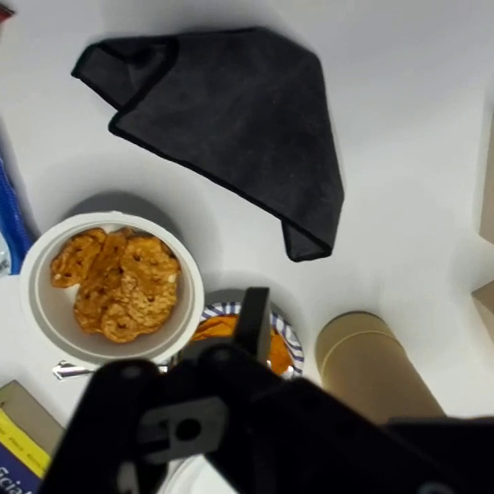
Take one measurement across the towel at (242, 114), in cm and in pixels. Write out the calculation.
True size ~ 22.6 cm
Opposite edges: (133, 37), (342, 185)
Apparent size = sqrt((342 - 133)**2 + (185 - 37)**2) = 256 px
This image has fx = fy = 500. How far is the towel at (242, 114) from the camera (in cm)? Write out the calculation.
Depth = focal length * true size / apparent size = 500 * 22.6 / 256 = 44.1 cm
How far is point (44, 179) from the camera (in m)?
0.461
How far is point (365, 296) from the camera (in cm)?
55.6
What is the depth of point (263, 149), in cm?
46.9
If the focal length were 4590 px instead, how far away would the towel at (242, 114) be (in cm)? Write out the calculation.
Depth = focal length * true size / apparent size = 4590 * 22.6 / 256 = 405.2 cm
